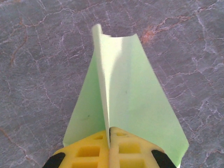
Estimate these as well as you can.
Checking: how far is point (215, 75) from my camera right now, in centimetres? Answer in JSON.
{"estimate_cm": 13.8}

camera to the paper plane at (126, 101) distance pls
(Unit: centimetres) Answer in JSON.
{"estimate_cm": 12.2}

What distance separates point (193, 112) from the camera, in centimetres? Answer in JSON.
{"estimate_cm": 13.0}

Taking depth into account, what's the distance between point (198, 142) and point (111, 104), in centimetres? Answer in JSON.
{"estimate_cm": 8.8}

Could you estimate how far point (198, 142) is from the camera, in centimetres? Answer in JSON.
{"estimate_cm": 12.6}

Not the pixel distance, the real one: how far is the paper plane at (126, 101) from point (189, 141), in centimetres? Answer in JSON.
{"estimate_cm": 6.9}

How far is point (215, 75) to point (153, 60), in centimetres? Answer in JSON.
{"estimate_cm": 6.6}

